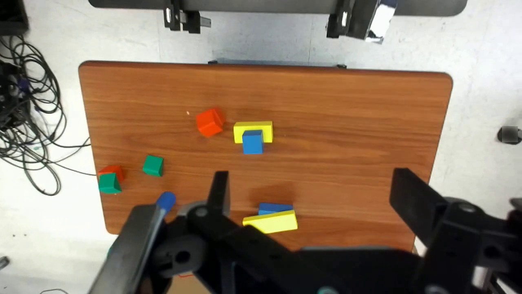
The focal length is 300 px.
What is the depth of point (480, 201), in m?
1.28
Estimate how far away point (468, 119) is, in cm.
117.5
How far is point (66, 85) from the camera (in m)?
1.33
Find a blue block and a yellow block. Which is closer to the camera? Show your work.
Blue block: at (253, 136), depth ≈ 44.3 cm
Yellow block: at (278, 221), depth ≈ 50.1 cm
Depths: 44.3 < 50.1
Closer: blue block
